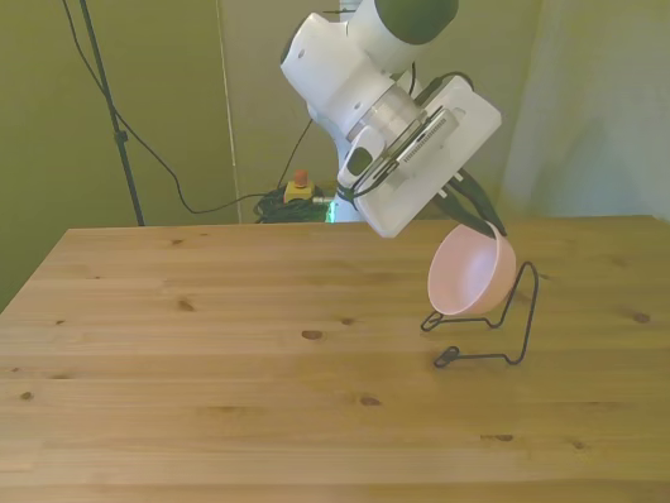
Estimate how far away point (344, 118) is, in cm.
58.4
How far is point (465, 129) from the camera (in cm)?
58.8
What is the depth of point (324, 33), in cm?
56.9
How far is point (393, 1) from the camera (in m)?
0.539
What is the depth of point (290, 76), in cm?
59.2
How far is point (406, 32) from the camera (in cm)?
55.9
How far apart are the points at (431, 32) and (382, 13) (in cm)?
5.9
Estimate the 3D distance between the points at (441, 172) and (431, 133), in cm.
4.8
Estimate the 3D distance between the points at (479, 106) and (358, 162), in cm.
15.6
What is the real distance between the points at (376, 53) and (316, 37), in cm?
7.9
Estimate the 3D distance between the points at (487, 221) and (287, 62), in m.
0.303
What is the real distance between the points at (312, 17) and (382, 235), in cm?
26.8
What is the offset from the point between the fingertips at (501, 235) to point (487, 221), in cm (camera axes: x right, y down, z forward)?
-2.2, -1.6, -1.1
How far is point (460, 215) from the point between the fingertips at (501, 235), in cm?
5.9
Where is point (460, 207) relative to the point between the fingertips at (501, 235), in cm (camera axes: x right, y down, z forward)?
-5.3, -3.3, -1.2
